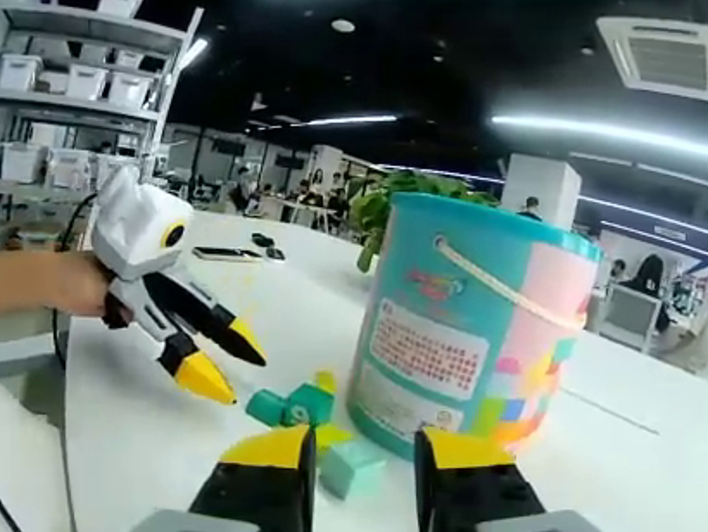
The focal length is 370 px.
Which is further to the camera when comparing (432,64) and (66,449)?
(432,64)

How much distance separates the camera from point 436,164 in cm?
595.5

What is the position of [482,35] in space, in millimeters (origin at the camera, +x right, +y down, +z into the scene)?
(1141, -2042, 2587)

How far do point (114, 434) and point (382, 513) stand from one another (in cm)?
19.2

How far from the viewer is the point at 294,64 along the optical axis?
14.292 ft

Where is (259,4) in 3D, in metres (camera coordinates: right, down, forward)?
(-0.944, -2.644, 2.863)

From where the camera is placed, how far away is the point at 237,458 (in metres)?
0.080

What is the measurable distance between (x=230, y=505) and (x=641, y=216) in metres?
7.319

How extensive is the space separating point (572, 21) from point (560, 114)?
185.8 cm

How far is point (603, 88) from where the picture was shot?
8.313ft

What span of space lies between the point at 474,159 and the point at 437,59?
9.265 ft

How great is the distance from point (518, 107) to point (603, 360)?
160.20 inches

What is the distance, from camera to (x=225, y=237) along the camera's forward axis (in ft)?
3.553

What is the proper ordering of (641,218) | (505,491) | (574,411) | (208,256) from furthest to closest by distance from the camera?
(641,218) → (208,256) → (574,411) → (505,491)

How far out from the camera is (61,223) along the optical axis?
2.086m

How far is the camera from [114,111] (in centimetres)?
169.7

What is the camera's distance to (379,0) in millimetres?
2509

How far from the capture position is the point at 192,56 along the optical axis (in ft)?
12.799

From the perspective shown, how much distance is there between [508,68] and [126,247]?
149.04 inches

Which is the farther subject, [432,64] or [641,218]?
[641,218]

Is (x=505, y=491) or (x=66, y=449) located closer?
(x=505, y=491)

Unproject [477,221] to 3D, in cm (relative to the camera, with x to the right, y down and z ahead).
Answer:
(8.2, -2.9, 22.9)

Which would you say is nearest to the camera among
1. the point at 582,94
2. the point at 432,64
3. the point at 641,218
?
the point at 582,94
